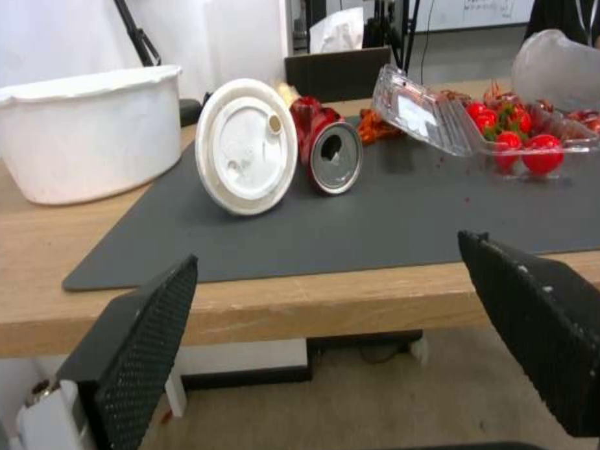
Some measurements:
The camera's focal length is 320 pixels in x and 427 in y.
Report the depth value at the can at 336,157.
[A] 6.0 inches
[B] 12.0 inches
[C] 24.2 inches
-> B
Tell me if the spot at pixel 531,206 is farther away than the spot at pixel 416,39.
[A] Yes
[B] No
-> B
Is the spot at pixel 34,135 nearer the camera than the spot at pixel 203,52 is?
[A] No
[B] Yes
-> B
The spot at pixel 97,342 and the spot at pixel 541,10: which of them is farther from the lens?
[A] the spot at pixel 541,10
[B] the spot at pixel 97,342
-> A
Given 8 inches, is the spot at pixel 339,211 nearer the camera than that?
[A] Yes
[B] No
-> B
